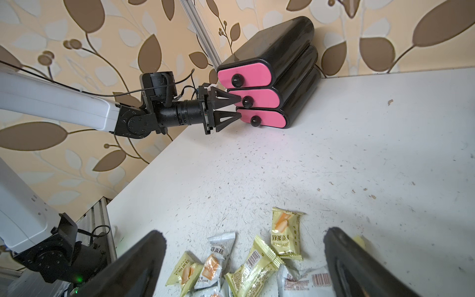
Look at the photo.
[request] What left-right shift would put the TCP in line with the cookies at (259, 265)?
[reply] Right 25 mm.
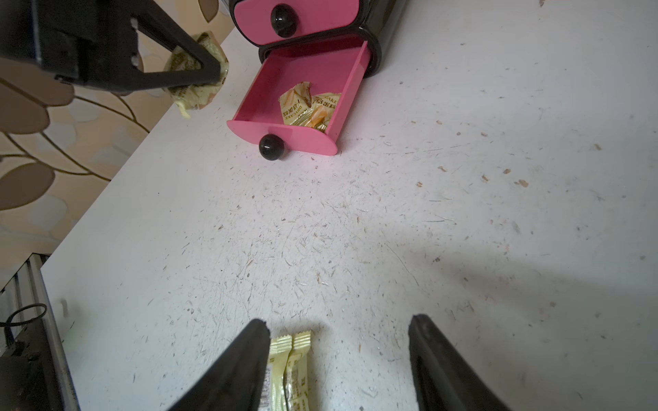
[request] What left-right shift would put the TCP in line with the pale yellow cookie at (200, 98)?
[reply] Left 126 mm.
